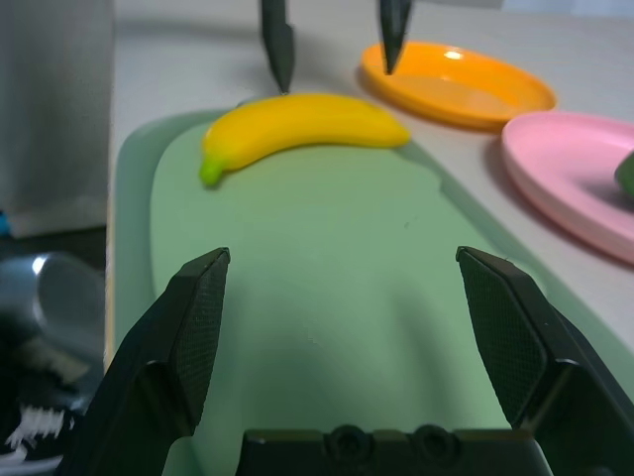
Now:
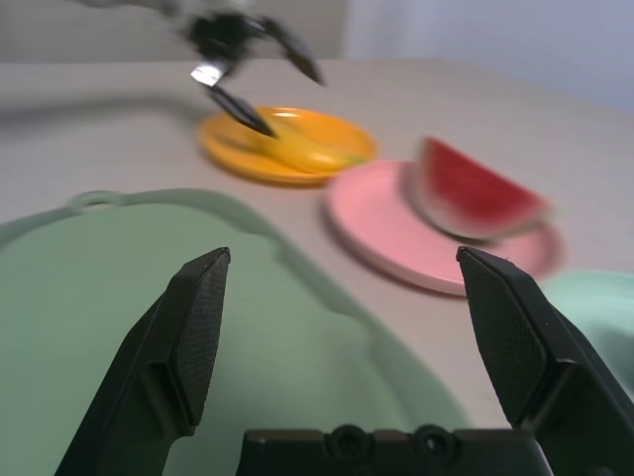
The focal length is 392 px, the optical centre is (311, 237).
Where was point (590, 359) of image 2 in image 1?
on the gripper
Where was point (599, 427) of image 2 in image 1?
on the gripper
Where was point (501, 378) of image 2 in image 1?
on the gripper
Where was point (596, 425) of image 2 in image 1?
on the gripper
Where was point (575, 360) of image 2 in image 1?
on the gripper
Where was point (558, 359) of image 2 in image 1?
on the gripper
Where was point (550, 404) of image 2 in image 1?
on the gripper
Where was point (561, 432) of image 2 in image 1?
on the gripper
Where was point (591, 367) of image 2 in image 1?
on the gripper
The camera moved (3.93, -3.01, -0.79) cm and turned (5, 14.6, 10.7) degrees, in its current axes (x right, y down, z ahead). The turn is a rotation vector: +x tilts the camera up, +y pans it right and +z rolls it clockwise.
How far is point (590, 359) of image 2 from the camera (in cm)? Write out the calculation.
In image 1: it moves with the camera, so can't triangulate
Depth ≈ 7.5 cm
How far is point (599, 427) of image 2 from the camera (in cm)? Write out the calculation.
In image 1: it moves with the camera, so can't triangulate
Depth ≈ 6.9 cm
